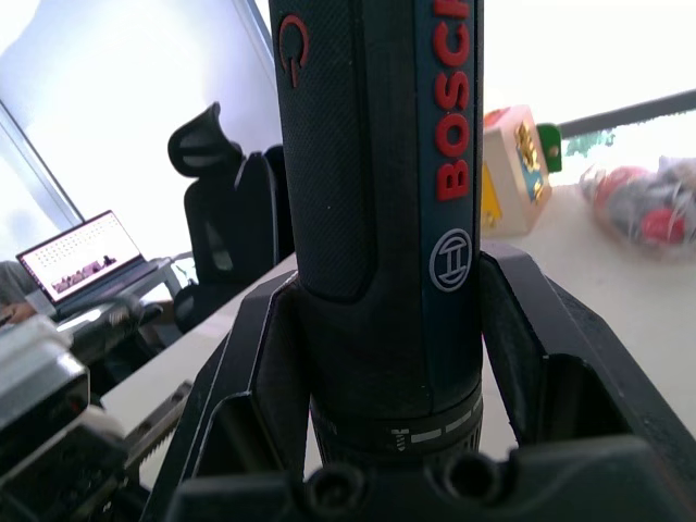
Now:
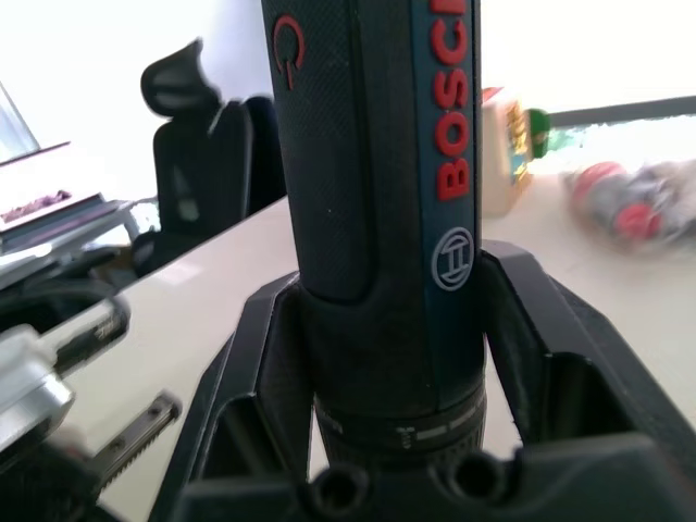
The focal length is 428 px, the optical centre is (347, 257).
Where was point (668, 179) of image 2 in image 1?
[686, 181]
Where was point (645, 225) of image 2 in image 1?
[668, 230]
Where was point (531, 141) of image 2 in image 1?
[544, 157]
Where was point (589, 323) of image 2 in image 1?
on the gripper
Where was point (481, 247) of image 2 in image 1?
on the gripper
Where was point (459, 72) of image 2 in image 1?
on the gripper
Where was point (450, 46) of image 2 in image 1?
on the gripper
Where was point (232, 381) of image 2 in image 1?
on the gripper
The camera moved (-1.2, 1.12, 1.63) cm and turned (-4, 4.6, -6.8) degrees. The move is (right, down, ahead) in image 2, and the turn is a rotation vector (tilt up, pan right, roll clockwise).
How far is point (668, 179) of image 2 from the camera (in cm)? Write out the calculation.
In image 1: (686, 181)
Lens distortion: small
Corrected for the turn = (686, 181) rotated by (4, -4.6, 6.8) degrees = (645, 192)
Shift in x = 645 - 668 = -23 px
Pixels from centre = 645 - 347 = 298 px
Depth = (focal length · move right - pixels from centre · move ahead) / shift = (428 · (-1.2) - 298 · 1.63) / (-23) = (-513.6 - 485.74) / (-23) = -999.34 / (-23) = 43.4 cm
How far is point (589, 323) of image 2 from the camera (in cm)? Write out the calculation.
In image 1: it moves with the camera, so can't triangulate
Depth by eye ≈ 6.3 cm
